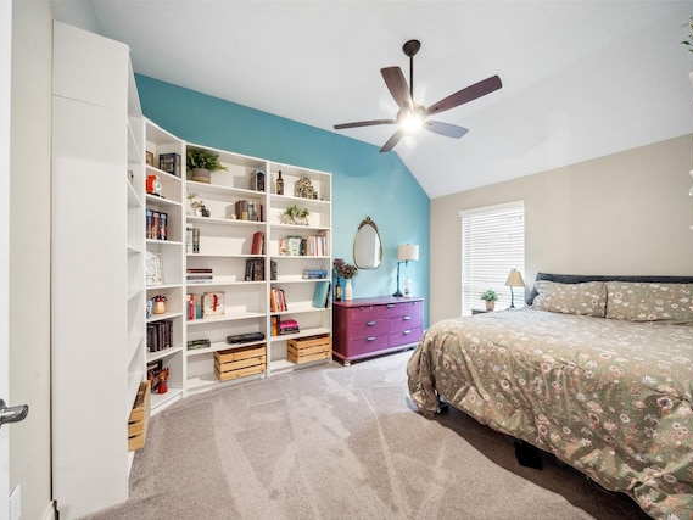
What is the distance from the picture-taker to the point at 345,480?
158 cm

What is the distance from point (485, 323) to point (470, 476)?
3.24 ft

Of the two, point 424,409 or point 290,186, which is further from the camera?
point 290,186

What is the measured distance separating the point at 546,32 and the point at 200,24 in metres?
2.55

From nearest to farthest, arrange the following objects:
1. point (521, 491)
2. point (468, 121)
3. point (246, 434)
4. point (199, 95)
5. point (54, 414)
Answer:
point (54, 414) → point (521, 491) → point (246, 434) → point (199, 95) → point (468, 121)

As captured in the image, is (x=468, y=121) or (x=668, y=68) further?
(x=468, y=121)

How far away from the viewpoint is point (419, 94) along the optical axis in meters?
2.93

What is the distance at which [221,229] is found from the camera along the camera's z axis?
115 inches

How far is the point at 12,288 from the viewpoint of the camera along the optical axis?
99 cm

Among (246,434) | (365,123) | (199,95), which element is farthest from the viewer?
(199,95)

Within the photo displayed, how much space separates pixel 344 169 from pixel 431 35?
1.80 metres

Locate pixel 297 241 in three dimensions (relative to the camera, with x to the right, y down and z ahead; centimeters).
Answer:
(-56, -21, 326)

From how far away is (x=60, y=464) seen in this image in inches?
50.5

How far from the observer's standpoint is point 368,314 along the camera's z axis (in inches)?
134

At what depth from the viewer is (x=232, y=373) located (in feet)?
8.84

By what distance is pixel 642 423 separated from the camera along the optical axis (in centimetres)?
133

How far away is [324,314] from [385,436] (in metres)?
1.75

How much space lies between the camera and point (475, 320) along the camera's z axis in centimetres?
228

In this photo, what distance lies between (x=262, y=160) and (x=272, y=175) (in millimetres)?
330

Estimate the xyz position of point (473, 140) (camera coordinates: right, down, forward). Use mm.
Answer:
(1554, -1475, 3626)

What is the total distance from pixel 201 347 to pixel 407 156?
3652 millimetres

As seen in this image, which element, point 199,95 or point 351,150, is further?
point 351,150

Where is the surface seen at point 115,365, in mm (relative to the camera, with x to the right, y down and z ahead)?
(-1132, 516, 1380)
